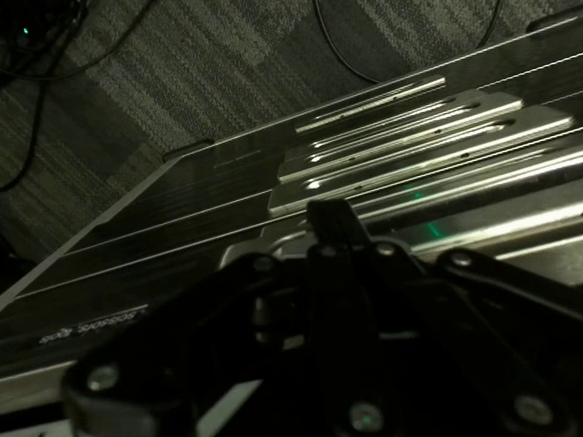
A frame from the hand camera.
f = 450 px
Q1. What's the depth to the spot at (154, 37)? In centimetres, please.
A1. That's 106.3 cm.

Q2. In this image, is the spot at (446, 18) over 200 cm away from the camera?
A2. No.

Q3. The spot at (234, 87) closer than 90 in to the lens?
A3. Yes.

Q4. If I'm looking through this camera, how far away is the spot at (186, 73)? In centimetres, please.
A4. About 108.6 cm from the camera.

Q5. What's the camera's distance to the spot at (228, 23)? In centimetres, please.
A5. Roughly 104.1 cm from the viewpoint.

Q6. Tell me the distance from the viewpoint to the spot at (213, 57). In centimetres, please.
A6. It's about 106.9 cm away.

